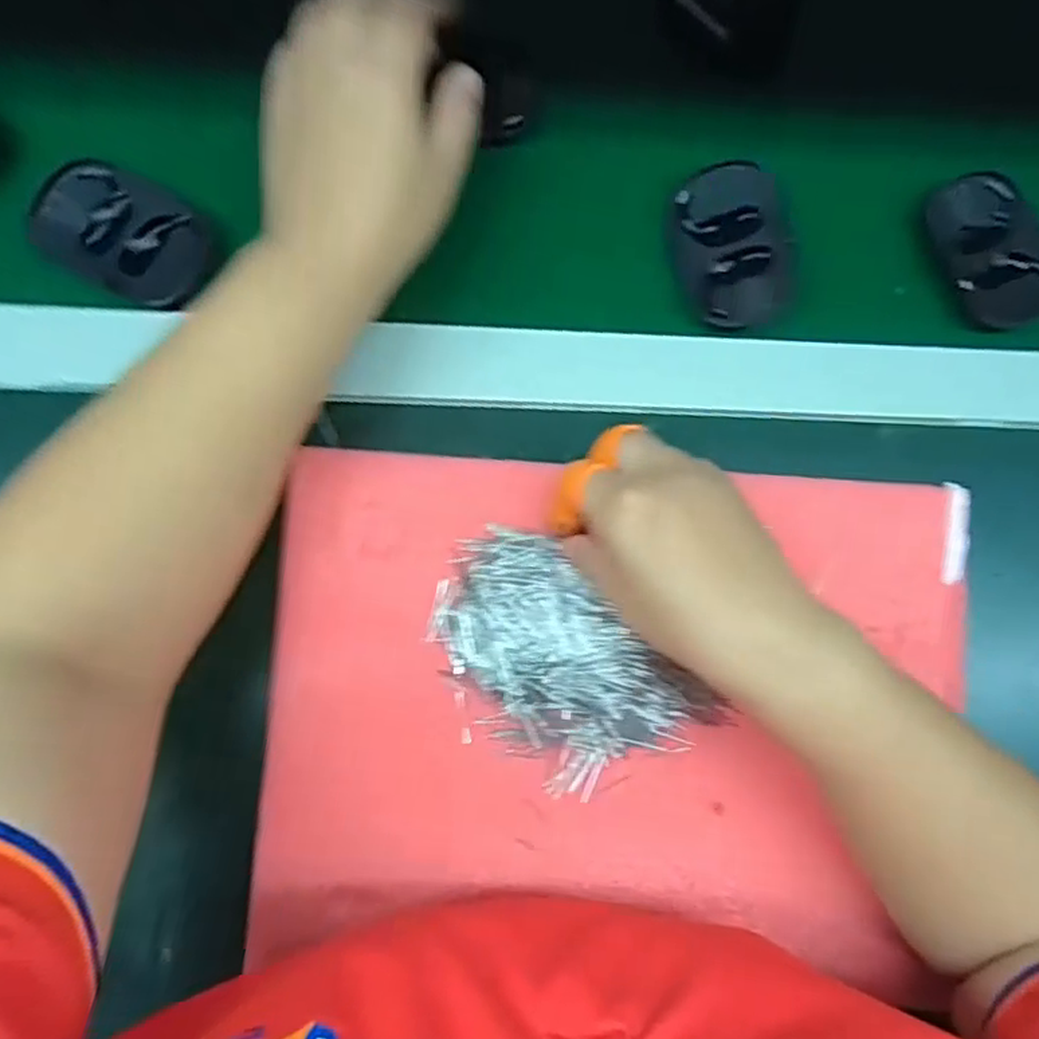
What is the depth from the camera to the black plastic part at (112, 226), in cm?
38.4
